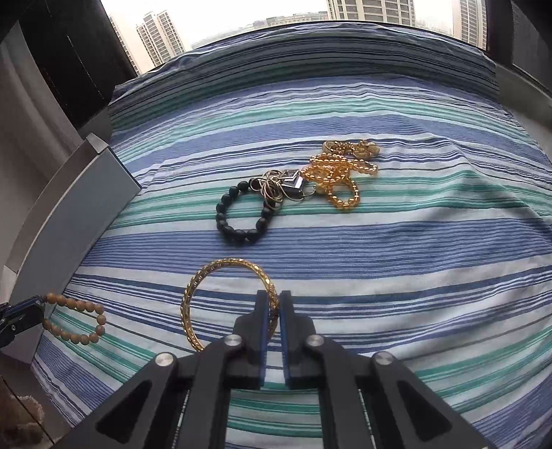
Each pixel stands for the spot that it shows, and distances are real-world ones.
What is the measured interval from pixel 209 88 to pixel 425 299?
60.4 cm

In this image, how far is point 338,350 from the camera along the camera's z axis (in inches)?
2.71

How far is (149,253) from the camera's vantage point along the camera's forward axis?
23.6 centimetres

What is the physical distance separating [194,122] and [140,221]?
0.253m

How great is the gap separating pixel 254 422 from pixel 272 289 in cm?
11.1

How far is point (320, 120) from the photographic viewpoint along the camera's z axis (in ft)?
1.017

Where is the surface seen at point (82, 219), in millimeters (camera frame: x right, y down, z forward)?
(-297, -14, 247)

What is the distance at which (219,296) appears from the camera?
0.187 meters

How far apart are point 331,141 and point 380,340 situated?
0.231 metres

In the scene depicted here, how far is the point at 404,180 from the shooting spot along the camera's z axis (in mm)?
215

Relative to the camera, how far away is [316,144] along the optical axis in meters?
0.277

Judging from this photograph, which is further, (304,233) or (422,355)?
(304,233)

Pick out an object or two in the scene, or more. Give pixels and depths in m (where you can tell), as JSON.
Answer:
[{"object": "gold bangle", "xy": [203, 294]}, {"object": "striped bedspread", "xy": [421, 247], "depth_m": 0.169}, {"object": "silver pendant", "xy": [294, 182], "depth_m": 0.239}, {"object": "black bead bracelet", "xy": [240, 222]}]

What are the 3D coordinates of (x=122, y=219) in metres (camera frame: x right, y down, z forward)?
(-0.242, -0.011, 0.291)

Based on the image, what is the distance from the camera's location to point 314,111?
13.05 inches

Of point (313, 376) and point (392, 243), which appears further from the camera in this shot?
point (392, 243)

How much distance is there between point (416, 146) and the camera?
0.242m

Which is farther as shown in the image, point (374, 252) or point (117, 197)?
point (117, 197)
